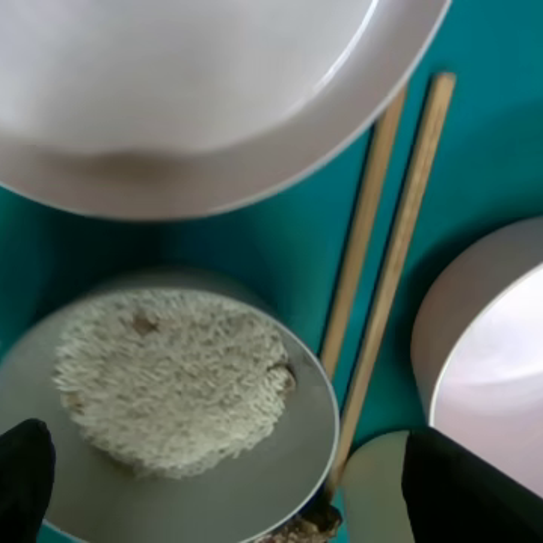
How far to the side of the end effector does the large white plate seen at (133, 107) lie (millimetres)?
left: 32 mm
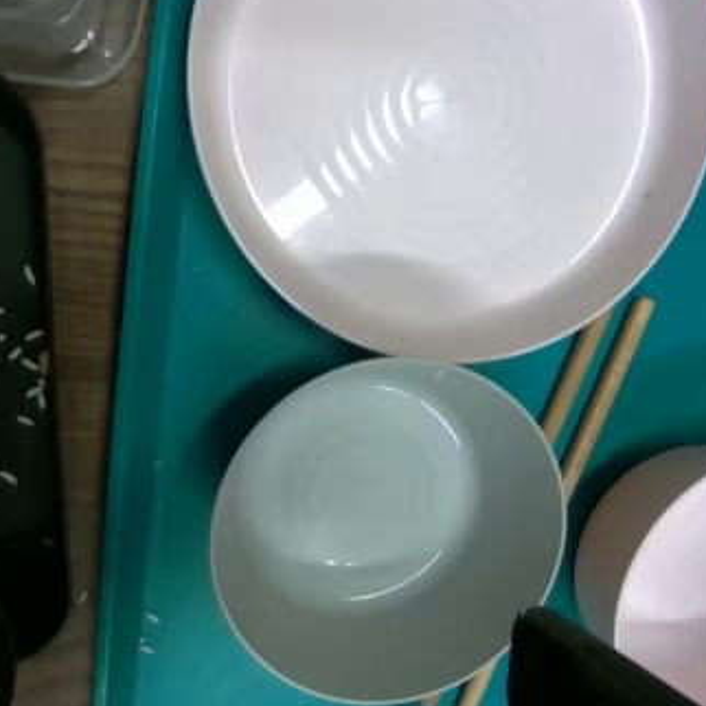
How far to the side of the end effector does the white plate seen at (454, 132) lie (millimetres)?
right: 68 mm
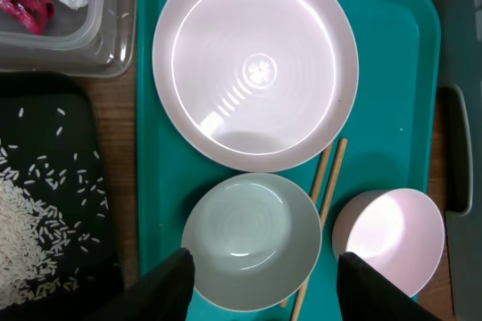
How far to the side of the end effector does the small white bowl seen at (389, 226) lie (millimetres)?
right: 142 mm
